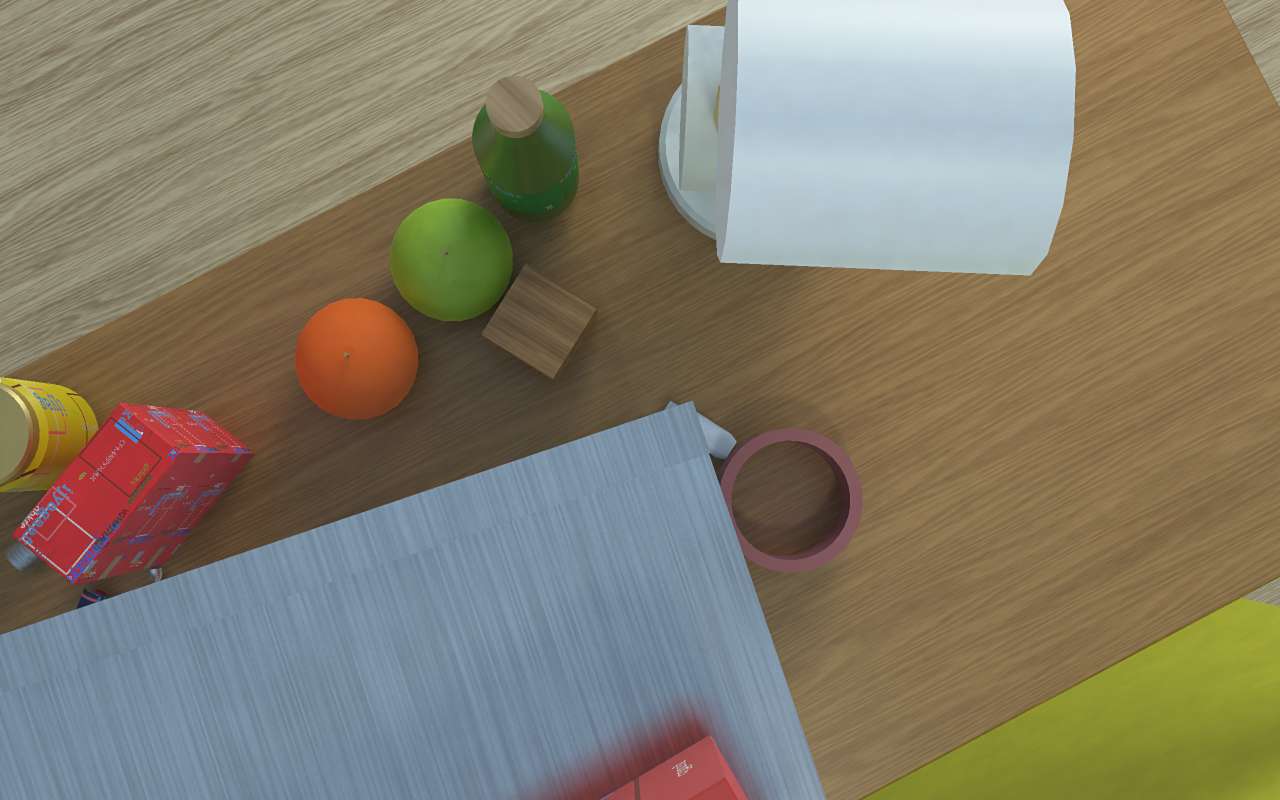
From this vantage point, how far off is the spot at pixel 535,298?
Answer:
104.7 centimeters
From this vantage point, how far off is the spot at pixel 1011,735?
Answer:
167.7 centimeters
From this vantage point, how far off is the bottle at 526,150?
Answer:
92.3 centimeters
